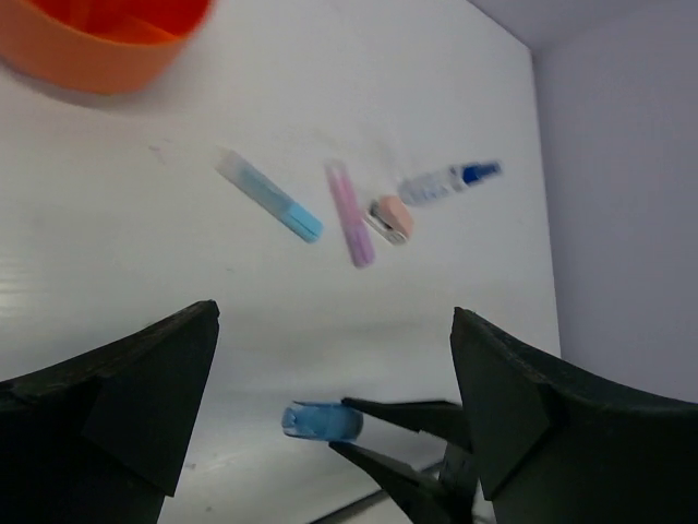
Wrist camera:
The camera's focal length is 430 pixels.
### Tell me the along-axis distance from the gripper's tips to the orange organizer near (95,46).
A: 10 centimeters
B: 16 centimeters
B: 16 centimeters

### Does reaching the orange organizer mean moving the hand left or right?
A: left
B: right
A: left

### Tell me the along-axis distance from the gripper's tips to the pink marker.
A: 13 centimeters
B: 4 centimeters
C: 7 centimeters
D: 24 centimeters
D: 24 centimeters

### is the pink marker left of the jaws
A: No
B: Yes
A: No

